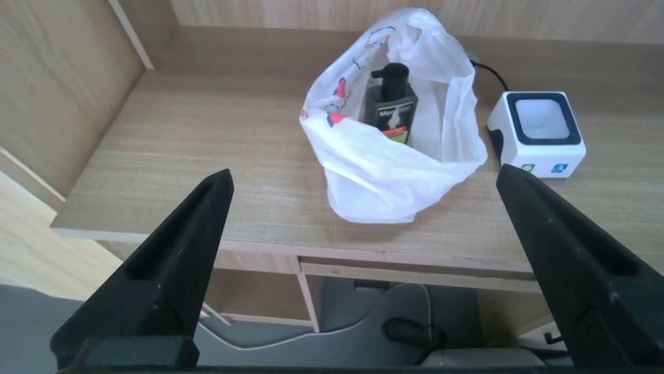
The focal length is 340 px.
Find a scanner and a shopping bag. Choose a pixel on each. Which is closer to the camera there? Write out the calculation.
Scanner: at (536, 128), depth ≈ 45.2 cm
Shopping bag: at (363, 197), depth ≈ 38.6 cm
Comparison: 38.6 < 45.2
Answer: shopping bag
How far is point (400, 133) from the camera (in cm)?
47.6
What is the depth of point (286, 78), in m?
0.59
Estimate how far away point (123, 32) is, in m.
0.55
